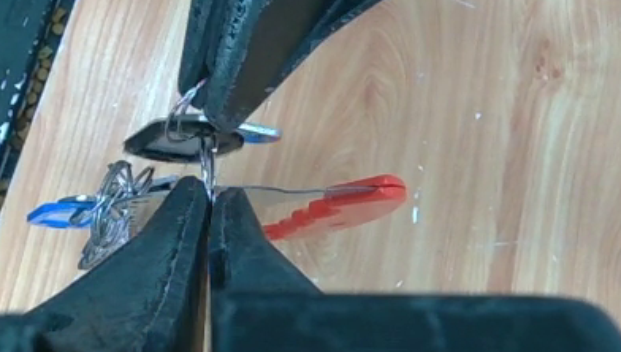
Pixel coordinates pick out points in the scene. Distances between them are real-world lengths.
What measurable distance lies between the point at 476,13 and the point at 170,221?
1.106ft

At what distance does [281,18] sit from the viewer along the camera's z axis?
12.4cm

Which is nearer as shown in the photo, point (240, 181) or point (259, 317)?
point (259, 317)

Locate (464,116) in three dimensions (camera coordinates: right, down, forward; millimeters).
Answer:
(87, -35, 400)

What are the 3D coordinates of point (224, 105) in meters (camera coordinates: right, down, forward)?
(-0.017, -0.014, 0.130)

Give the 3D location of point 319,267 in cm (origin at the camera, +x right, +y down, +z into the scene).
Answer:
(0.3, 4.7, 36.8)

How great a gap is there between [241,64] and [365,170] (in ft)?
0.856

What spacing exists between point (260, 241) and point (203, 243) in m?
0.010

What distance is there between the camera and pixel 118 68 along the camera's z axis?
0.357 meters

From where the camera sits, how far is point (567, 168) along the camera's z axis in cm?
41.1

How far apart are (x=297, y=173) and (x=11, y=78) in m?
0.161

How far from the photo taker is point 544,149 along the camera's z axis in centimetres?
40.9

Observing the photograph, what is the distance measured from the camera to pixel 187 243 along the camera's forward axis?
107mm

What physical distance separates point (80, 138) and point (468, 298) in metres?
0.338

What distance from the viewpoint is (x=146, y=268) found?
9.5 cm

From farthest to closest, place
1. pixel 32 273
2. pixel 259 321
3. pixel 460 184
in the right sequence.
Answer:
pixel 460 184
pixel 32 273
pixel 259 321

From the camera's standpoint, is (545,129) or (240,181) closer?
(240,181)

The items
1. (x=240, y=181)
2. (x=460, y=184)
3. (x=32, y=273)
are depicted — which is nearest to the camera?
(x=32, y=273)

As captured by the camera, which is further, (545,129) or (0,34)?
(545,129)

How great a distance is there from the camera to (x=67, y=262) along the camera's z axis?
33.7cm

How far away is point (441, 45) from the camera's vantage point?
0.404 metres

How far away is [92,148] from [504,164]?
0.756ft

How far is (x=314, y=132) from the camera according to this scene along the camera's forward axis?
378 millimetres
